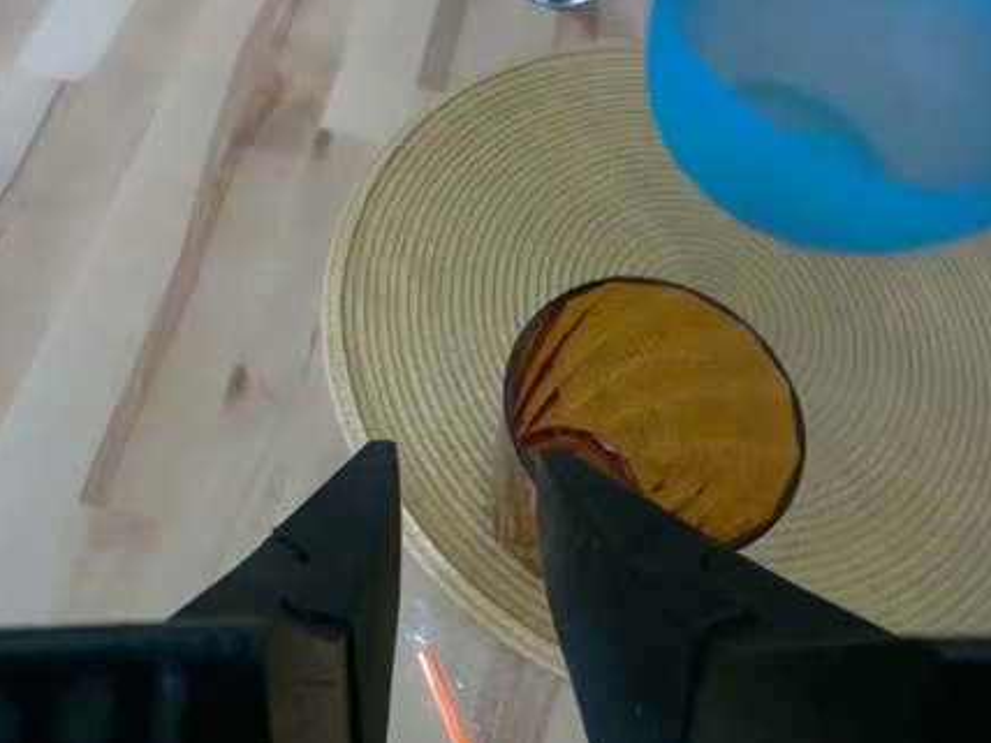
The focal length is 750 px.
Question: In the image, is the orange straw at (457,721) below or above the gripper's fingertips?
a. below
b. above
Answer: a

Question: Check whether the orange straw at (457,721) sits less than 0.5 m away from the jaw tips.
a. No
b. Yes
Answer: b

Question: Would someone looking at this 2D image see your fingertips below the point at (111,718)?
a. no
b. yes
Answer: a

